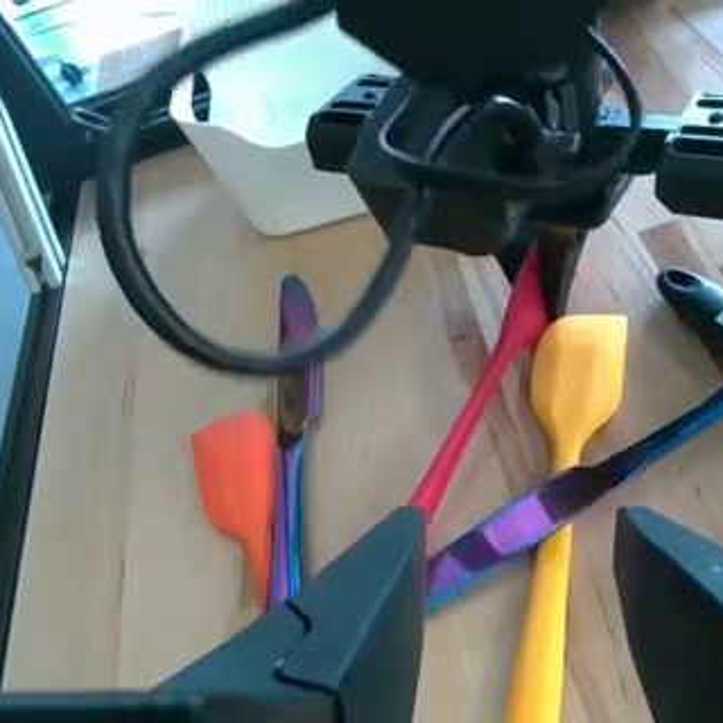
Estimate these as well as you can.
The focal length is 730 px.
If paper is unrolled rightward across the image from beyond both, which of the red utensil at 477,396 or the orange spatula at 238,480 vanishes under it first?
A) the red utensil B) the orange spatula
B)
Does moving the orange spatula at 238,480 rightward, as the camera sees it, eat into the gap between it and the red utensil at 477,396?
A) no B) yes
B)
